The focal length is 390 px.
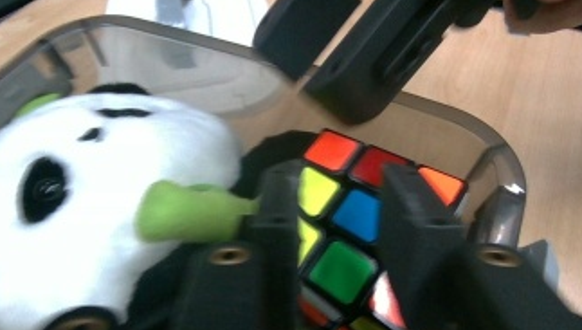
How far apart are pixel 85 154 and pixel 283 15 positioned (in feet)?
0.31

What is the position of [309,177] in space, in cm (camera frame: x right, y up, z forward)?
(0.6, -0.4, 12.9)

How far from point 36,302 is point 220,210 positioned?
0.09 meters

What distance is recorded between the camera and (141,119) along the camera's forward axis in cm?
17.1

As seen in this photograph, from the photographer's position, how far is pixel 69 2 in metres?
0.46

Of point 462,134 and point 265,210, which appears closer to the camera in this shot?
point 265,210

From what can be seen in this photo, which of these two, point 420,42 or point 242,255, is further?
point 420,42

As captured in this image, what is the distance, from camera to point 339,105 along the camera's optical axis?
0.370 ft

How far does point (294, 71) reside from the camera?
0.474 feet

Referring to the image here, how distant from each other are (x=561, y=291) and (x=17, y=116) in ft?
1.08

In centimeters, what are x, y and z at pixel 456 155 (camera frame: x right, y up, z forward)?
(7.3, 0.4, 17.0)

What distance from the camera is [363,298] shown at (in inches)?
3.85

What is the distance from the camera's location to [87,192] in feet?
0.49

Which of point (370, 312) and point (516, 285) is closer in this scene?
point (516, 285)

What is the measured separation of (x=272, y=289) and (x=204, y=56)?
0.524 feet

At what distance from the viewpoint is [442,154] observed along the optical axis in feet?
0.57

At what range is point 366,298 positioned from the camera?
0.320 ft

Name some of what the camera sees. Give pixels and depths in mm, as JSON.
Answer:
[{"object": "cube", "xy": [346, 237], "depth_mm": 110}, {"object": "panda", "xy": [58, 210], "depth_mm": 149}]
